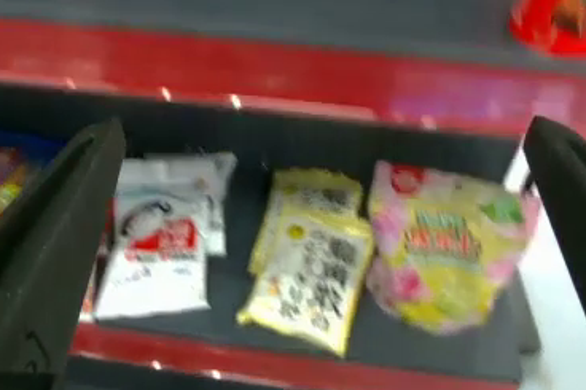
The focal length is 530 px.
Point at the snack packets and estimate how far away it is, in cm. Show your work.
Position in the image: (316, 257)
Endpoints: (268, 261), (359, 290)
Size in pixels = √((359 - 268)² + (290 - 261)²) = 96 px
True size ≈ 12.0 cm
Distance from the camera = focal length · true size / size in pixels = 530 · 12.0 / 96 = 66.2 cm
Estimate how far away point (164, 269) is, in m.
0.659
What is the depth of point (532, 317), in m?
1.221
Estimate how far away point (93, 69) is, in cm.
33.8
